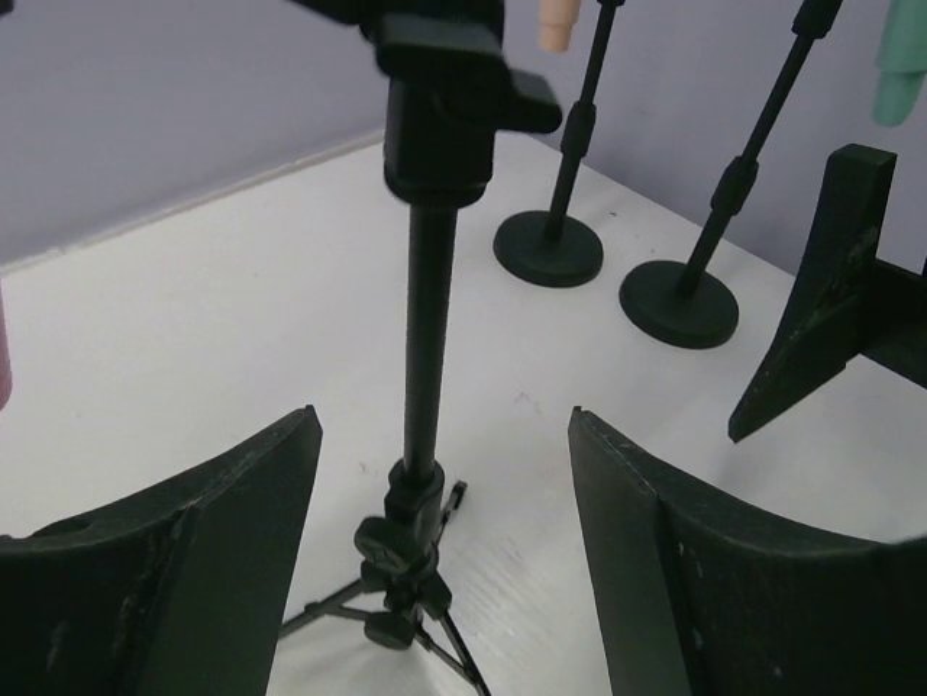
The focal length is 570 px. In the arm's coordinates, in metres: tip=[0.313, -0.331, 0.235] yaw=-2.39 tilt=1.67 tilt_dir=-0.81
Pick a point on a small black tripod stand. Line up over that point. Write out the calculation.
Small black tripod stand: at (455, 93)
Going straight down, the gripper lands at: (443, 426)
Error right in the picture ≈ -0.005 m (as if seen from straight overhead; perspective puts the point's pixel right of the landing spot)
Error up in the picture ≈ -0.011 m (as if seen from straight overhead; perspective puts the point's pixel above the landing spot)
Picture right, in the arm's axes = (cos(yaw), sin(yaw)) = (cos(-2.39), sin(-2.39)) = (-0.731, -0.683)
Picture up, in the arm's axes = (-sin(yaw), cos(yaw)) = (0.683, -0.731)
Move = error right × picture right + error up × picture up = -0.005 × (-0.731, -0.683) + (-0.011) × (0.683, -0.731) = (-0.004, 0.011) m
Goal = tip + move = (0.313, -0.331) + (-0.004, 0.011) = (0.309, -0.320) m
Length of the move = √((-0.004)² + 0.011²) = 0.012 m
Already lined up (within 0.02 m)? 0.012 < 0.02, so yes
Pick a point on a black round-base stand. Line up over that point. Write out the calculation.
Black round-base stand: at (700, 319)
Going straight down, the gripper lands at: (443, 426)
Error right in the picture ≈ 0.236 m
Error up in the picture ≈ 0.288 m
Picture right, in the arm's axes = (cos(yaw), sin(yaw)) = (cos(-2.39), sin(-2.39)) = (-0.731, -0.683)
Picture up, in the arm's axes = (-sin(yaw), cos(yaw)) = (0.683, -0.731)
Move = error right × picture right + error up × picture up = 0.236 × (-0.731, -0.683) + 0.288 × (0.683, -0.731) = (0.024, -0.372) m
Goal = tip + move = (0.313, -0.331) + (0.024, -0.372) = (0.337, -0.703) m
Length of the move = √(0.024² + (-0.372)²) = 0.373 m
Already lined up (within 0.02 m)? 0.373 ≥ 0.02, so no
